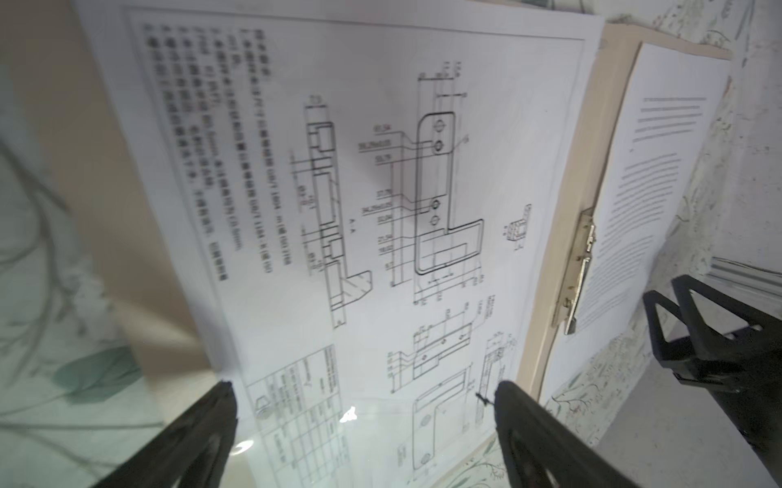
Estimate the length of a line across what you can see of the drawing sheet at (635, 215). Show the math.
Physical size ≈ 30.6 cm
Endpoints: (592, 355), (687, 54)
Size in the image = sqrt((687 - 592)^2 + (355 - 54)^2) = 316 px
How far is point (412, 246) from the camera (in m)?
0.129
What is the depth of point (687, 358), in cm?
31.1
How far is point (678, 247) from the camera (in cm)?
38.7
